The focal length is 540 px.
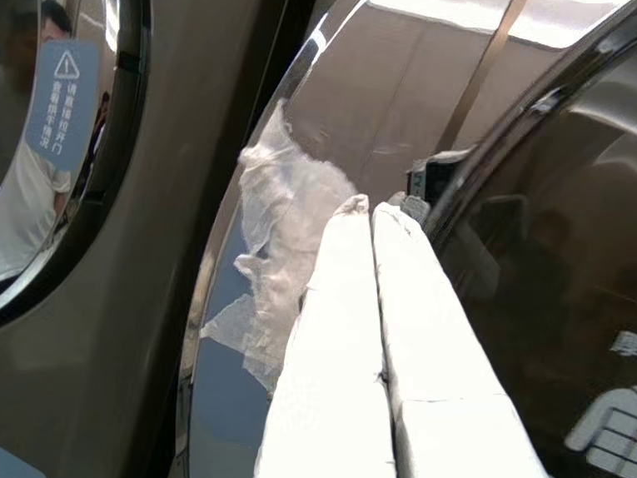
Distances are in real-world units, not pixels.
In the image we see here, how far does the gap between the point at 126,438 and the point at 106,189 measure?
0.213m

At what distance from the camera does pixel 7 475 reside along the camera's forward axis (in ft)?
1.582

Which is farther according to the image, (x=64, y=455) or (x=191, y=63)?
(x=64, y=455)

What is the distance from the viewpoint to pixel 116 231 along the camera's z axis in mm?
443

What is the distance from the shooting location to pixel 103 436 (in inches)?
18.34

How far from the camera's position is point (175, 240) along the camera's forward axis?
16.92 inches

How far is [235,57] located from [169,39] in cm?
6.0

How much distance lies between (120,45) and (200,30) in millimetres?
65

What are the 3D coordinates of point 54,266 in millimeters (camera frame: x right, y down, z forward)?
(-216, 23, 452)

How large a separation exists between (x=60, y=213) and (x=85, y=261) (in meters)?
0.043

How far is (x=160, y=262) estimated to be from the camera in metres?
0.442

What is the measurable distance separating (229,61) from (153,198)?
0.122 metres

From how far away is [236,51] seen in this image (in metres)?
0.383

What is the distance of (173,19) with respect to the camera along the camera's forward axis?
15.90 inches

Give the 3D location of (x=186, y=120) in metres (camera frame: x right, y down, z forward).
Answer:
(-0.096, -0.086, 0.407)

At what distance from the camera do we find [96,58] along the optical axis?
40.8 centimetres

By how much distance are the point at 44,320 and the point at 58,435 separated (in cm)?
9.9

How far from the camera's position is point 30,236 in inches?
17.48

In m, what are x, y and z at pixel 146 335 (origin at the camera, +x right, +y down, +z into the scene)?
(-0.141, 0.080, 0.455)
